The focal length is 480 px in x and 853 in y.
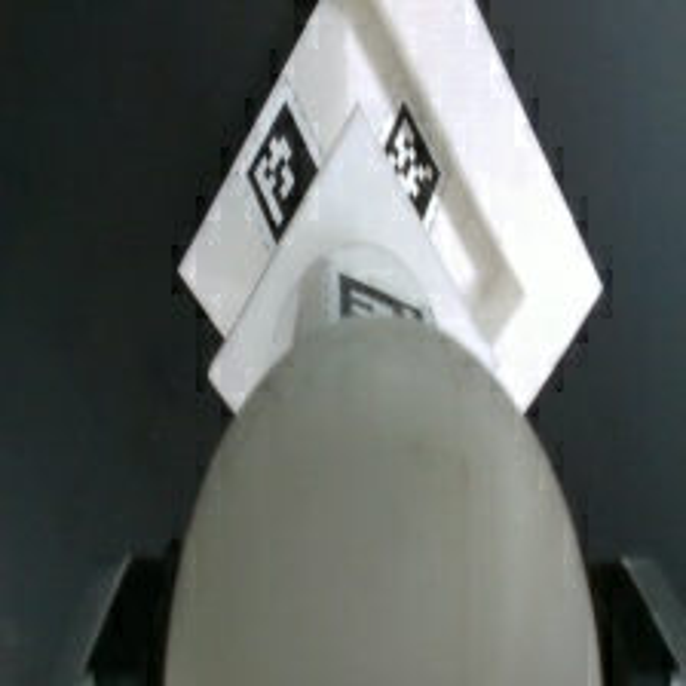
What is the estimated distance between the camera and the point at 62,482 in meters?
0.200

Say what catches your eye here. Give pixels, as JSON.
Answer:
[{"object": "bulb", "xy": [369, 491]}]

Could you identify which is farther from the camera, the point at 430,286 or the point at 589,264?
the point at 589,264

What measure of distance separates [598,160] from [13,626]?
0.883ft

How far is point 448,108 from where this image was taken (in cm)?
15.2

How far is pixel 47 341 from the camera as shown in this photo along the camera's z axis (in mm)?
188

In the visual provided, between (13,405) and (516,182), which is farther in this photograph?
(13,405)

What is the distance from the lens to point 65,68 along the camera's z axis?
16.9 centimetres

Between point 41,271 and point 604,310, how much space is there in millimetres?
223

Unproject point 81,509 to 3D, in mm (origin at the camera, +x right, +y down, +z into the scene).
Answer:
(-112, 41, 203)

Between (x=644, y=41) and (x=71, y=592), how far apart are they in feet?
0.867

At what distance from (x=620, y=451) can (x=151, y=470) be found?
0.203 meters

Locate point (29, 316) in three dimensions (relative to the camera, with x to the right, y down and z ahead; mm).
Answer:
(-122, -4, 186)

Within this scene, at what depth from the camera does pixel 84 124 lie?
6.82 inches

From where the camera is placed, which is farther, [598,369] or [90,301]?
[598,369]

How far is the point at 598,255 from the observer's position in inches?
7.75

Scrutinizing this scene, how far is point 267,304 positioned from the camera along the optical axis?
0.418 ft

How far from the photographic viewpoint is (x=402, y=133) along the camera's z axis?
6.59 inches
